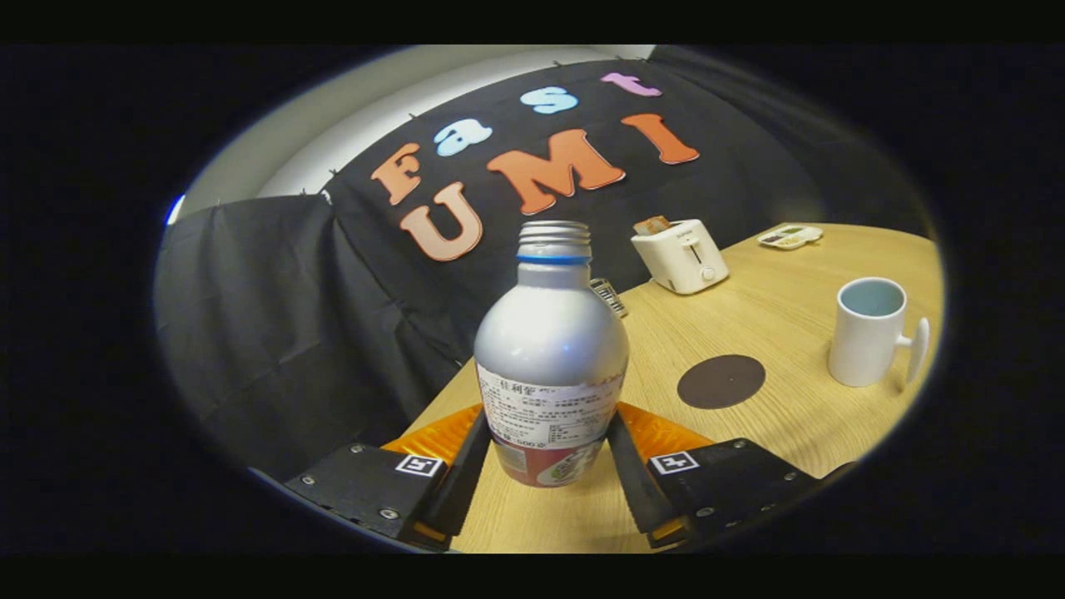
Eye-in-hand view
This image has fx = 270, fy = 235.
To fit around the bottle, the fingers should spread 60 mm.
The estimated depth of the bottle from the camera is 92 mm.
Of the toaster and the round dark coaster, the camera is closer to the round dark coaster.
The direct distance between the toaster at column 683, row 254 and the round dark coaster at column 721, row 381 works out to 314 mm.
